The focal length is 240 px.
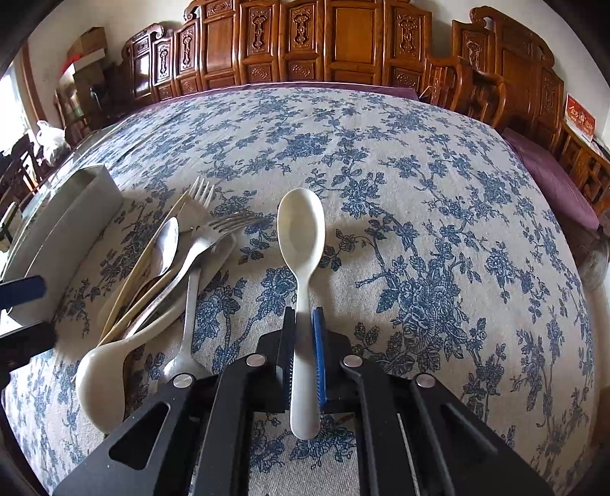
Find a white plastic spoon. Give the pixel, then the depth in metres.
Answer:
(301, 229), 0.161 metres

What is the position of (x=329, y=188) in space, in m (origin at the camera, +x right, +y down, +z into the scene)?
(0.023, -0.060, 0.197)

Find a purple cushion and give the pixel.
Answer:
[549, 183]

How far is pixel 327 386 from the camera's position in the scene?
0.071 meters

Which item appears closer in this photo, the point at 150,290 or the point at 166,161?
the point at 150,290

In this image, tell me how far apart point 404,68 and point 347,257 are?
1.079 metres

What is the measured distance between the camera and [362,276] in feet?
0.477

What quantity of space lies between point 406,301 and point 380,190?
10.6 cm

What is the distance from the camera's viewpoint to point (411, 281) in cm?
14.1

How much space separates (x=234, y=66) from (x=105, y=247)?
1.232 metres

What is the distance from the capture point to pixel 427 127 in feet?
0.937

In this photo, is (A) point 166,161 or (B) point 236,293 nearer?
(B) point 236,293

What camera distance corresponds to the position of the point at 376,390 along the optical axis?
6.3 centimetres

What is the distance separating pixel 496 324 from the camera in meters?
0.115

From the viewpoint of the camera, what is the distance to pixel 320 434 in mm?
93

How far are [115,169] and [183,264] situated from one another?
310 millimetres

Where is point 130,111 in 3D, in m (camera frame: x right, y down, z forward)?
(-1.274, -1.077, 1.121)

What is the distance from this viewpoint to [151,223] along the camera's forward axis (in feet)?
0.620
